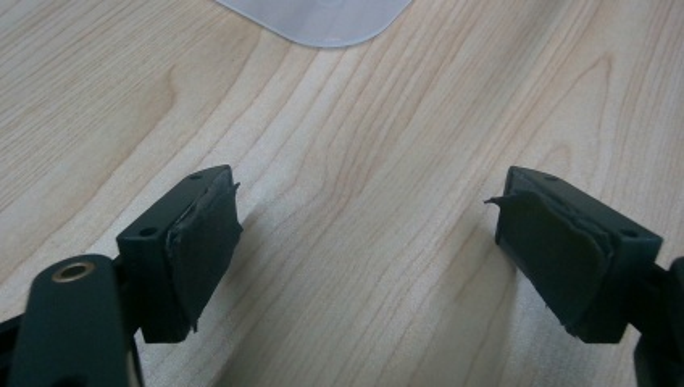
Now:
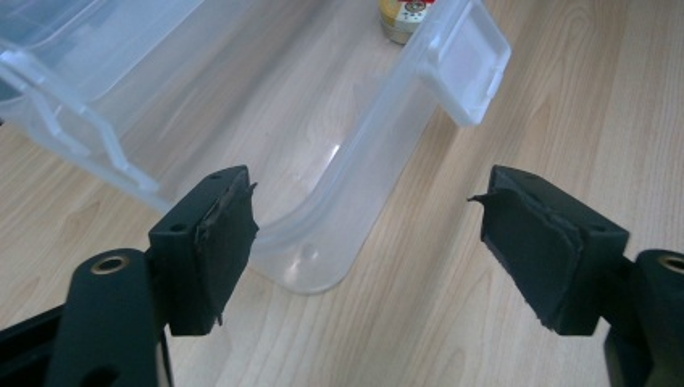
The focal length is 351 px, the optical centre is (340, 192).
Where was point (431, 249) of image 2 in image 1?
[518, 24]
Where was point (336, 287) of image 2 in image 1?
[364, 48]
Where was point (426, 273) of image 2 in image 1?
[509, 50]
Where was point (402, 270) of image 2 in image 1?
[472, 41]
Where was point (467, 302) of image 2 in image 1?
[572, 92]
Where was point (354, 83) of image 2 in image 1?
out of view
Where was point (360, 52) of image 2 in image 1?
out of view
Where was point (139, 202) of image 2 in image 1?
out of view
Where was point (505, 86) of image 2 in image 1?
out of view
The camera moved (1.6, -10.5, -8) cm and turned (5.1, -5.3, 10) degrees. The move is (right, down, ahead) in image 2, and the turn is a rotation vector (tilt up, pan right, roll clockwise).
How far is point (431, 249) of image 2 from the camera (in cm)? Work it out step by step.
In image 1: (518, 24)
Lens distortion: small
Corrected for the turn = (518, 24) rotated by (-5.1, 5.3, -10) degrees = (522, 23)
Parallax in y = 23 − 249 = -226 px
Pixels from centre = 23 − 192 = -169 px
Depth = (focal length × move down − pixels from centre × move ahead) ÷ parallax = (351 × (-10.5) − (-169) × (-8)) ÷ (-226) = (-3685.5 − 1352) ÷ (-226) = -5037.5 ÷ (-226) = 22.3 cm
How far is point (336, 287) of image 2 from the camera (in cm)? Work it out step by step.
In image 1: (364, 48)
Lens distortion: small
Corrected for the turn = (364, 48) rotated by (-5.1, 5.3, -10) degrees = (373, 78)
Parallax in y = 78 − 287 = -209 px
Pixels from centre = 78 − 192 = -114 px
Depth = (focal length × move down − pixels from centre × move ahead) ÷ parallax = (351 × (-10.5) − (-114) × (-8)) ÷ (-209) = (-3685.5 − 912) ÷ (-209) = -4597.5 ÷ (-209) = 22.0 cm
